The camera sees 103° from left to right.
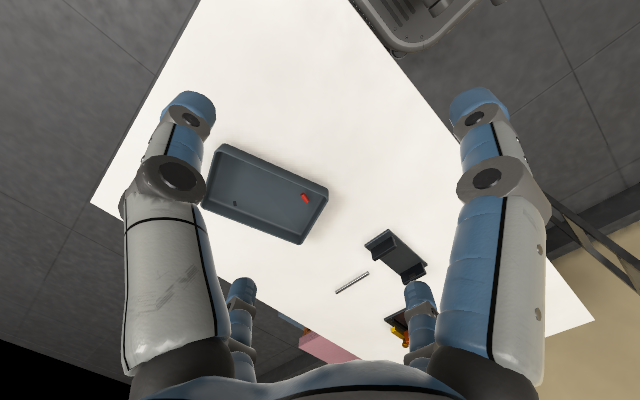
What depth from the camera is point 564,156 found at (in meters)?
1.192

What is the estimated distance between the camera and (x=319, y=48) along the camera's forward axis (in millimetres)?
377

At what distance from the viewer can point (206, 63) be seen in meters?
0.394

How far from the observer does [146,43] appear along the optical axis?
1.010 metres

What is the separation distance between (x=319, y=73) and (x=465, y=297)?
1.348ft

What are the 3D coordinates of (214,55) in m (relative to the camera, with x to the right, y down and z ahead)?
(-0.161, -0.221, 0.387)

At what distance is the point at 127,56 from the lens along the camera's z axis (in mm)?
1038

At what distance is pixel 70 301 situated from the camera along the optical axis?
1.975 meters

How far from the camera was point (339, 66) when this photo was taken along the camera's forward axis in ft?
1.275

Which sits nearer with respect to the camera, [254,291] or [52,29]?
[254,291]

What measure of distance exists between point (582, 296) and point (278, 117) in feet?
5.450

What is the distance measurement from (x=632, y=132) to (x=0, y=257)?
3680 mm

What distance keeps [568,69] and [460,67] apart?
420mm

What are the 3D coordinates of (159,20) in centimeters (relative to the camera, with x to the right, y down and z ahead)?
(-61.2, -68.5, 96.7)

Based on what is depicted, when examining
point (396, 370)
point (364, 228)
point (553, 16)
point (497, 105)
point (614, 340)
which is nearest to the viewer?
point (396, 370)

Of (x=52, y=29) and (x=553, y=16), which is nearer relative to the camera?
(x=553, y=16)

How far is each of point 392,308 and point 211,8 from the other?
0.757 m

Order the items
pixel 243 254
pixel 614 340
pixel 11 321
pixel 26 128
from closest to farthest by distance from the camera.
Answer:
pixel 243 254 → pixel 614 340 → pixel 26 128 → pixel 11 321

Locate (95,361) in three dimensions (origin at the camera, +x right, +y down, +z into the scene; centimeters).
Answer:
(-221.6, 159.4, 250.3)

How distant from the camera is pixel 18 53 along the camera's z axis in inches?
41.25

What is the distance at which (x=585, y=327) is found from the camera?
114.8cm

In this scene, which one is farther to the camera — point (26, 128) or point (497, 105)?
point (26, 128)

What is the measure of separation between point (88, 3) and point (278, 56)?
110.7cm
